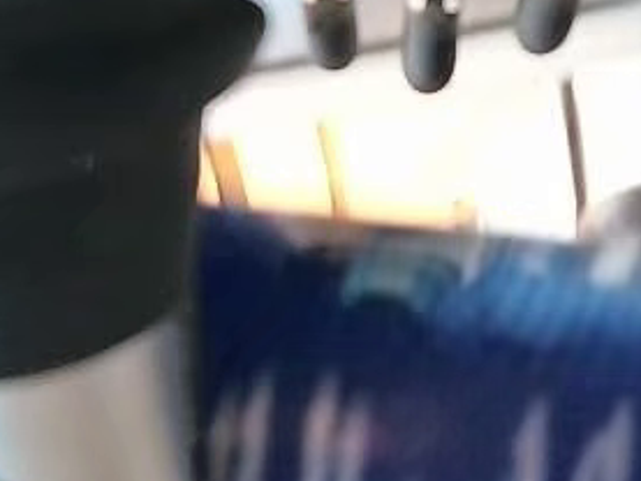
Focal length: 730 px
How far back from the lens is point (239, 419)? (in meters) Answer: 0.116
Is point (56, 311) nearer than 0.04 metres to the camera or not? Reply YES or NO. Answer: NO
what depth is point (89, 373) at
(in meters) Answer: 0.072
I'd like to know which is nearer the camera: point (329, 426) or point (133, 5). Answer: point (133, 5)
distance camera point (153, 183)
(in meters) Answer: 0.066
